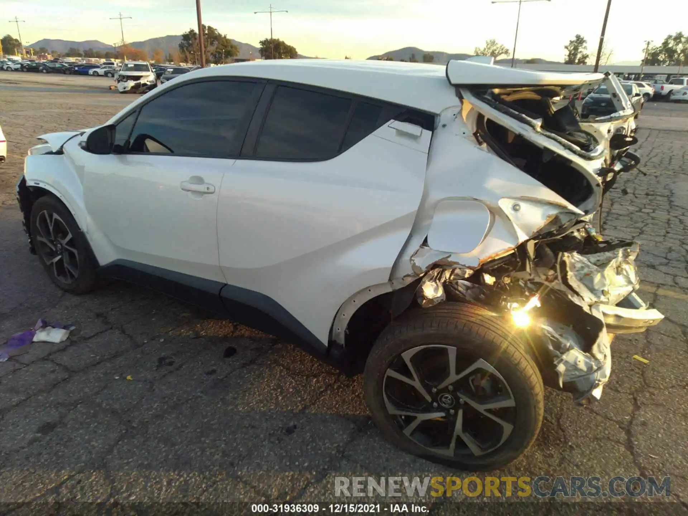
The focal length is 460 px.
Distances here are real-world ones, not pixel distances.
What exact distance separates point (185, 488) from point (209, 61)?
221ft

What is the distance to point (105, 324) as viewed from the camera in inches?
137

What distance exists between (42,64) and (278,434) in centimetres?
7488

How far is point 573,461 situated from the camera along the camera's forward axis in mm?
2340

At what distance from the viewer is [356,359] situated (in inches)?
101

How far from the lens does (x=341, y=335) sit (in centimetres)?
246

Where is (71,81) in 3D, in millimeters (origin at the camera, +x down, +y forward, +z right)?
(-14321, 37656, -22189)

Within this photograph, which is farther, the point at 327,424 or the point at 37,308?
the point at 37,308

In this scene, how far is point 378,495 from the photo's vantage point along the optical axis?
2.16 m

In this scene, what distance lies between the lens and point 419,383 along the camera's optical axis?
7.32ft

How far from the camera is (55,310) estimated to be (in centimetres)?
365

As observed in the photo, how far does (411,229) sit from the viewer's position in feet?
6.98

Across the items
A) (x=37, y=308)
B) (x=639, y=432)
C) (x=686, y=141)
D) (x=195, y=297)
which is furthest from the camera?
(x=686, y=141)

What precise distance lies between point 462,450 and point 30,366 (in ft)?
8.83

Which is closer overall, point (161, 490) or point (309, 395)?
point (161, 490)

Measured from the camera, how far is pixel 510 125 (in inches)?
80.7

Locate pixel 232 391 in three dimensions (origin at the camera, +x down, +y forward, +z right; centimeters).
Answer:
(80, 278, -67)

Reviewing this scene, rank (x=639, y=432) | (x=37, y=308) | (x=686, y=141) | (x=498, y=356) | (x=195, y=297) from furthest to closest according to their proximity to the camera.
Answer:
(x=686, y=141), (x=37, y=308), (x=195, y=297), (x=639, y=432), (x=498, y=356)

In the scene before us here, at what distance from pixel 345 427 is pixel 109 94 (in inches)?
1111

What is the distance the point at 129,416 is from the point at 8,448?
56cm

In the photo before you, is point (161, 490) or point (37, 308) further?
point (37, 308)

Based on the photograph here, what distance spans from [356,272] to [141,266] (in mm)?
1789

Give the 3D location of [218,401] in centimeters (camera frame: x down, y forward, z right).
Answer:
(83, 269, -73)
